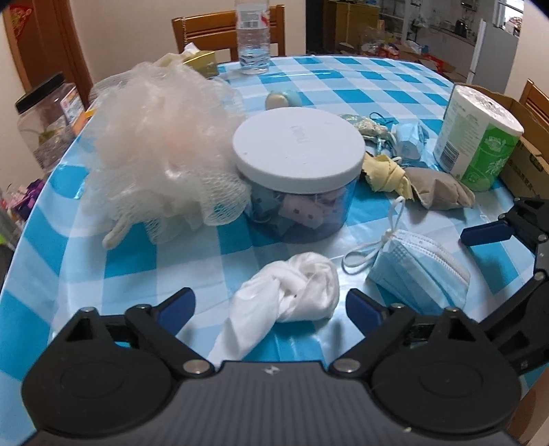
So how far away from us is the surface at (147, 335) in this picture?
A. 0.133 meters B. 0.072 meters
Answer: B.
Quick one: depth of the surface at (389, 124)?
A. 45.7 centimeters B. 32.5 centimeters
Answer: B.
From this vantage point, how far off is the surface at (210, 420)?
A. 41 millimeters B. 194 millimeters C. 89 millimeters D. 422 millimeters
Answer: A.
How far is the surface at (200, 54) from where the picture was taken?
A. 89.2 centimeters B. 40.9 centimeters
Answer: B.
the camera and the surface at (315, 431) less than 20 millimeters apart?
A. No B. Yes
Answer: A.
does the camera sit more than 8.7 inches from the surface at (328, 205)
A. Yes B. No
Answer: B.
